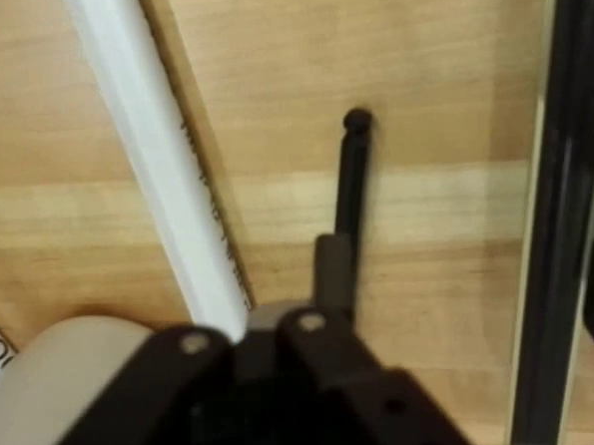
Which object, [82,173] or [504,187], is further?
[82,173]

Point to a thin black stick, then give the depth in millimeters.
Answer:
[353,177], 222 millimeters

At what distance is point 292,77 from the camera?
0.220 m

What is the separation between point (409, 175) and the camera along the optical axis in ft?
0.739

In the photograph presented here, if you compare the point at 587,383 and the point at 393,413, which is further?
the point at 587,383

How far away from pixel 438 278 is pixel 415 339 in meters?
0.029

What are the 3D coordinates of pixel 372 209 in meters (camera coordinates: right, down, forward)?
(0.025, -0.004, 0.236)

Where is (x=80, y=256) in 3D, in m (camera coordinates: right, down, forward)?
(-0.083, 0.013, 0.289)

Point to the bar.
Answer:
(580, 143)

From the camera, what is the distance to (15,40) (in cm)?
24.4

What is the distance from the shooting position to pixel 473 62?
0.657 feet

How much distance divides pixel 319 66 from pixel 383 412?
14.2 centimetres

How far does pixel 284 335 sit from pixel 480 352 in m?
0.152

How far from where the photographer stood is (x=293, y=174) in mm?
238

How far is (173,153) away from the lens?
23.2cm

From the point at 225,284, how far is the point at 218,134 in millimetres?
53

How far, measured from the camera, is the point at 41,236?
0.290 m

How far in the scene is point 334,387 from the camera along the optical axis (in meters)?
0.098

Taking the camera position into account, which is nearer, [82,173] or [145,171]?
[145,171]

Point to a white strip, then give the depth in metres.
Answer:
(131, 72), 0.219 metres
